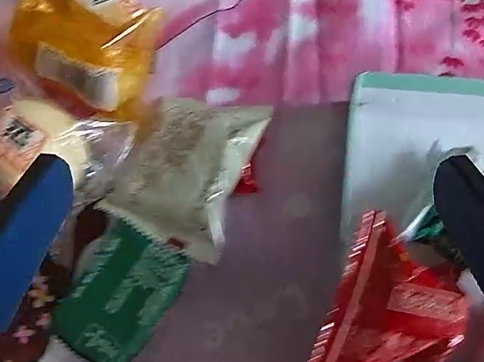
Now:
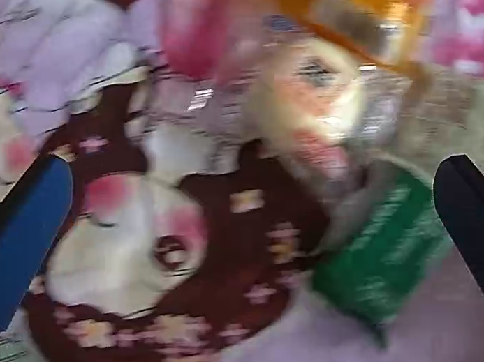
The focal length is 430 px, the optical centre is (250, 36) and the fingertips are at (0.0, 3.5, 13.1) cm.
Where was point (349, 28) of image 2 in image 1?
[69, 80]
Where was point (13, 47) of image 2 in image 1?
out of view
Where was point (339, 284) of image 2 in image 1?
[67, 331]
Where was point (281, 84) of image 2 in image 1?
out of view
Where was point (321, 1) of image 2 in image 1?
[40, 57]
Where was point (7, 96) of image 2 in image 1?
out of view
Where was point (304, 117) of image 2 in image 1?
[12, 175]
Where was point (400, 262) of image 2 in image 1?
[118, 311]
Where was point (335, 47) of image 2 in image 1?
[48, 102]
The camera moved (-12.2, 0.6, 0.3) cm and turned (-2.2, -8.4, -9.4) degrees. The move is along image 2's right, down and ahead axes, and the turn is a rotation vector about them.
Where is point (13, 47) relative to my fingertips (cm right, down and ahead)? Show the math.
Same point in image 1: out of view, so can't triangulate
Estimated depth: about 26.0 cm
Right of the camera: about -16.1 cm
Down from the camera: about 0.7 cm
From the fingertips = (right, down, depth) - fingertips = (-16.1, 0.7, 26.0) - (0.0, 3.5, 13.1) = (-16.1, -2.8, 12.9) cm
Between the fingers? no
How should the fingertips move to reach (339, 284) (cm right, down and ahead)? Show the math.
Same point in image 1: (67, 331)
Lens distortion: too large to triangulate
Estimated depth: about 16.4 cm
Right of the camera: about 4.0 cm
Down from the camera: about 11.0 cm
From the fingertips = (right, down, depth) - fingertips = (4.0, 11.0, 16.4) - (0.0, 3.5, 13.1) = (4.0, 7.5, 3.3) cm
Between the fingers? no
